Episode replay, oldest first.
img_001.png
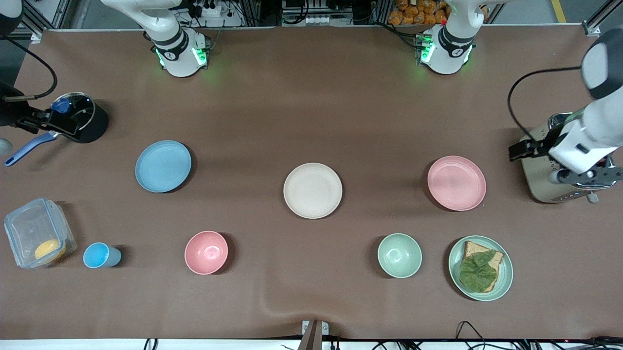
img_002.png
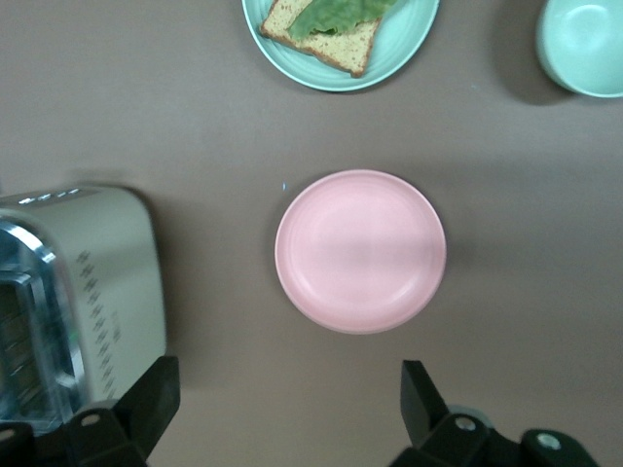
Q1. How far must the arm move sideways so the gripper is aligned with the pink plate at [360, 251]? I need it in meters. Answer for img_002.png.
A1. 0.07 m right

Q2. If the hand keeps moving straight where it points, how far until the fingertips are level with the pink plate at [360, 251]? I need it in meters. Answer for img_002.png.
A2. Approximately 0.30 m

